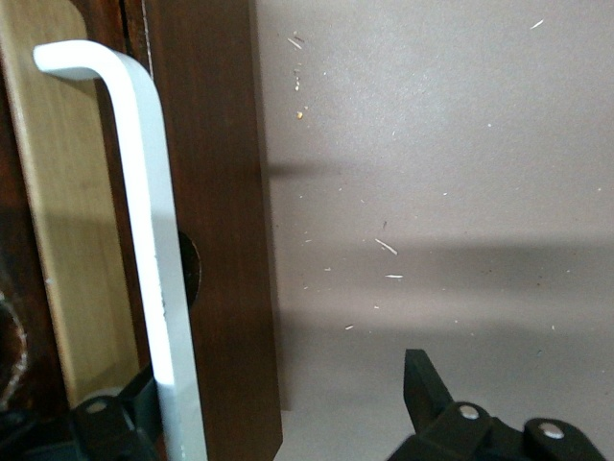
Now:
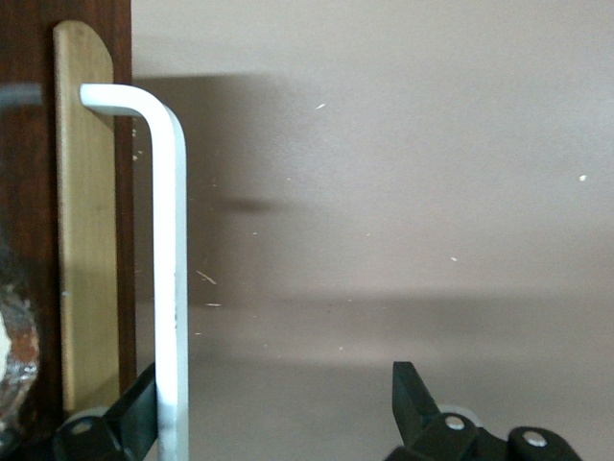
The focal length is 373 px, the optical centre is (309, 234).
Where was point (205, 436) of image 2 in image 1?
[385, 412]
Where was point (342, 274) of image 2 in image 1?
[559, 238]
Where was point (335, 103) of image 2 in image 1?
[561, 14]
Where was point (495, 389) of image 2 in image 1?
out of view
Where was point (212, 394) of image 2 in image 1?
[393, 370]
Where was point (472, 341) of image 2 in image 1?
out of view
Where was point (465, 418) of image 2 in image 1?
on the gripper
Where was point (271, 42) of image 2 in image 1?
out of view
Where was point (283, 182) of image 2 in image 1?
[483, 128]
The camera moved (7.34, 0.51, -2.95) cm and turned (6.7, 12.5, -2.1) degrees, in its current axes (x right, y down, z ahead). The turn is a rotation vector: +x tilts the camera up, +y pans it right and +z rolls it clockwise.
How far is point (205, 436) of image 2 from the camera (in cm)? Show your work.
In image 1: (385, 412)
Lens distortion: small
Corrected for the turn = (385, 412) rotated by (-6.7, -12.5, 2.1) degrees = (297, 466)
Disparity in x = 297 - 205 = 92 px
Pixels from centre = 297 - 309 = -12 px
Depth = (focal length · move right - pixels from centre · move ahead) / disparity = (373 · 7.34 - (-12) · (-2.95)) / 92 = (2737.82 - 35.4) / 92 = 2702.42 / 92 = 29.4 cm
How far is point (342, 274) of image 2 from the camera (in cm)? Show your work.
In image 1: (559, 238)
Lens distortion: small
Corrected for the turn = (559, 238) rotated by (-6.7, -12.5, 2.1) degrees = (455, 286)
Disparity in x = 455 - 342 = 113 px
Pixels from centre = 455 - 309 = 146 px
Depth = (focal length · move right - pixels from centre · move ahead) / disparity = (373 · 7.34 - 146 · (-2.95)) / 113 = (2737.82 - (-430.7)) / 113 = 3168.52 / 113 = 28.0 cm
